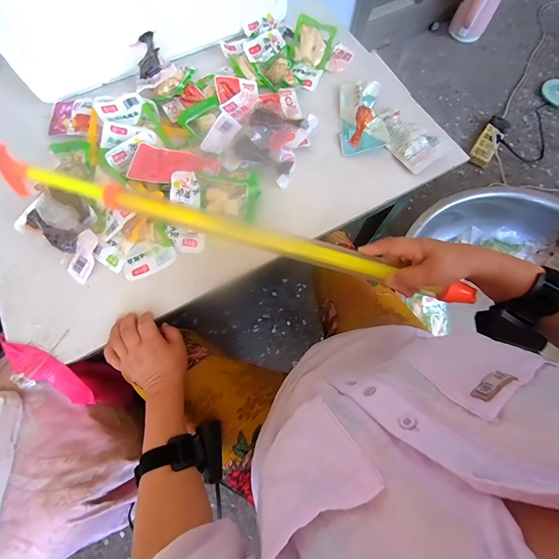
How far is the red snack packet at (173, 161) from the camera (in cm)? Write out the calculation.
Opposite edges: (133, 156), (217, 173)
True size ≈ 14.0 cm
Apparent size = √((217 − 133)² + (173 − 156)²) = 86 px
Focal length ≈ 290 px
Depth = focal length × true size ÷ apparent size = 290 × 14.0 ÷ 86 = 47.2 cm
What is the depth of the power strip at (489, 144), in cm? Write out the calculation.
Opposite edges: (502, 117), (475, 165)
True size ≈ 20.4 cm
Apparent size = √((502 − 475)² + (165 − 117)²) = 55 px
Depth = focal length × true size ÷ apparent size = 290 × 20.4 ÷ 55 = 107.6 cm
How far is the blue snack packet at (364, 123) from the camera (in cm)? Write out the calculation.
Opposite edges: (359, 83), (359, 153)
True size ≈ 12.9 cm
Apparent size = 153 − 83 = 70 px
Depth = focal length × true size ÷ apparent size = 290 × 12.9 ÷ 70 = 53.4 cm
